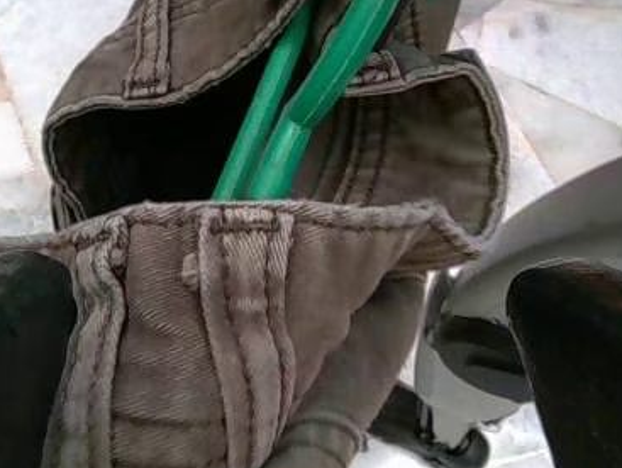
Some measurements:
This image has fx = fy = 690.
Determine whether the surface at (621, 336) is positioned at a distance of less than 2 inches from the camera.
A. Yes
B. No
B
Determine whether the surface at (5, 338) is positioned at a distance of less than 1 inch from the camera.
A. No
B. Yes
A
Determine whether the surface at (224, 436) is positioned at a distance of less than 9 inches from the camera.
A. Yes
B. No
A
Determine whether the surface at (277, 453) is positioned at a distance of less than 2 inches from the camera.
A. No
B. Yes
A
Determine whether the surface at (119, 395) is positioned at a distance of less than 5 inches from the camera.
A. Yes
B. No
A
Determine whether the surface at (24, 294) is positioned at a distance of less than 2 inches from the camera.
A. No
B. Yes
A
